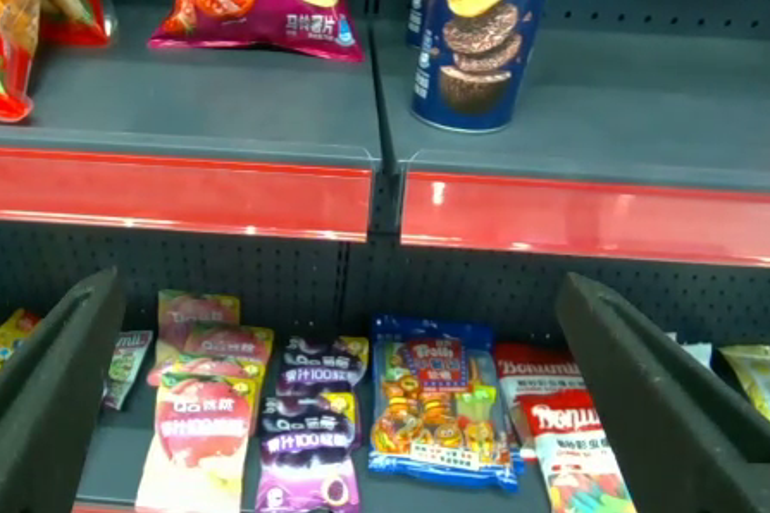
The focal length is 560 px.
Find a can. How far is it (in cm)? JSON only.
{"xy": [478, 28], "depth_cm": 30.7}
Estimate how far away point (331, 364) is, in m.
0.724
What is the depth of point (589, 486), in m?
0.612
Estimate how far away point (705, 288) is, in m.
0.736
